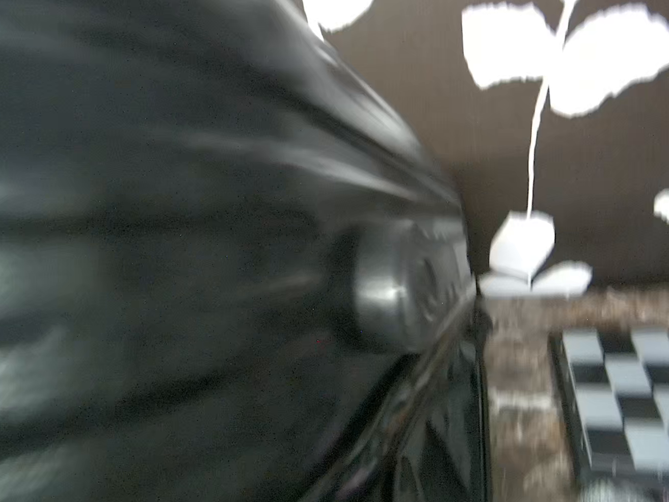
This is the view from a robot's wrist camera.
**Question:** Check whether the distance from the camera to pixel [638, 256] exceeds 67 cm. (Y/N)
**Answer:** N

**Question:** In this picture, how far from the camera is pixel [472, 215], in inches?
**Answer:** Around 16.0 in

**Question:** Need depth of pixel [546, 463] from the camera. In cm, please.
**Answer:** Around 28.5 cm

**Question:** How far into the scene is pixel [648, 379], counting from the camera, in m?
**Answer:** Around 0.275 m

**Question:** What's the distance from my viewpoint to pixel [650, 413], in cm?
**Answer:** Around 25.7 cm

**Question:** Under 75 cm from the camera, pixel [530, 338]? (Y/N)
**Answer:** Y

